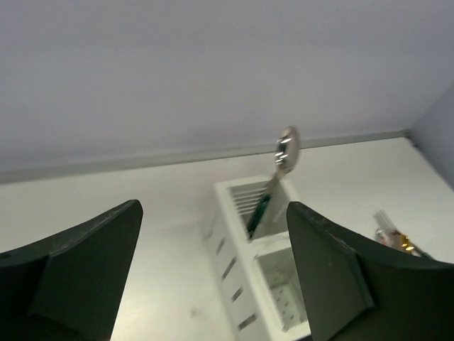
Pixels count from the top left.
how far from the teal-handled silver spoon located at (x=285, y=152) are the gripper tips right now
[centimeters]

22.1 centimetres.

